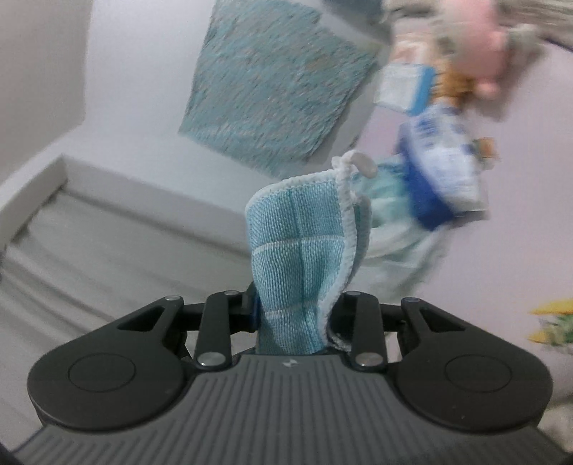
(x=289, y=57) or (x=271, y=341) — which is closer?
(x=271, y=341)

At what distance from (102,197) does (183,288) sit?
3.659 ft

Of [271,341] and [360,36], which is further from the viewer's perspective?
[360,36]

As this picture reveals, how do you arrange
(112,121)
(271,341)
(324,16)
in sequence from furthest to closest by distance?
(112,121) > (324,16) > (271,341)

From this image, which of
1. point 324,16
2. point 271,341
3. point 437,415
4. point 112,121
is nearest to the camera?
point 437,415

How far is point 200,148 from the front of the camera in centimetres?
216.9

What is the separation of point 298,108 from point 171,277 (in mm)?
1503

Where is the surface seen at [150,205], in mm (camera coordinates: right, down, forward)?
(-1154, -154, 2014)

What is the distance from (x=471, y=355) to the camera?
0.052 m

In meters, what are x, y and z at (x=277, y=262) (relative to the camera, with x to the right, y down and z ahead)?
(-0.005, 0.013, 0.095)

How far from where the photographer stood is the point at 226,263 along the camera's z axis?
1.997m

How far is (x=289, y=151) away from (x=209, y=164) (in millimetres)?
691

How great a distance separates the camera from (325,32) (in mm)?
1414

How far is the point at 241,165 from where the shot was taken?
88.54 inches

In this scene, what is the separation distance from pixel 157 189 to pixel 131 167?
355 mm

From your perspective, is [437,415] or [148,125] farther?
[148,125]

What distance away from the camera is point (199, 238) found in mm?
2055

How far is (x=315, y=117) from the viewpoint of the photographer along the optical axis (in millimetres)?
1849

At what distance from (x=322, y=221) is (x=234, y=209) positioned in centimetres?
205.1

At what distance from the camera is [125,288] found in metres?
1.552

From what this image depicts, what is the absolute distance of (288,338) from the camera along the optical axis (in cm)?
9.8

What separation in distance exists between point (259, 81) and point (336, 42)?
0.604 meters

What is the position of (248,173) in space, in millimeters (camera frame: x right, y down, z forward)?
(-361, -428, 2268)
